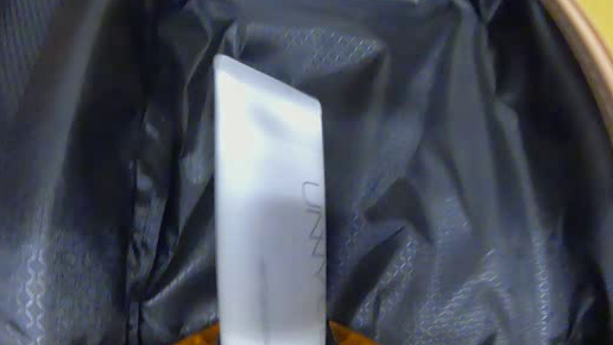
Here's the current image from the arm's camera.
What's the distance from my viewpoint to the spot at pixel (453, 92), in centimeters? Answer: I'd estimate 17.6 centimeters.
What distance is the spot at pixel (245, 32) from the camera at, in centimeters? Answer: 16.7 centimeters, roughly.
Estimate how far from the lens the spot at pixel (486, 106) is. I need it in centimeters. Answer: About 17.6 centimeters.
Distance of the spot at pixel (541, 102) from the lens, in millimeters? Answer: Somewhere near 160 millimeters.
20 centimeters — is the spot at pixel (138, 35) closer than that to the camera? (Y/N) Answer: Y.
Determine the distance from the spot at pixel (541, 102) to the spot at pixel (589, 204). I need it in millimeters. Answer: The distance is about 61 millimeters.
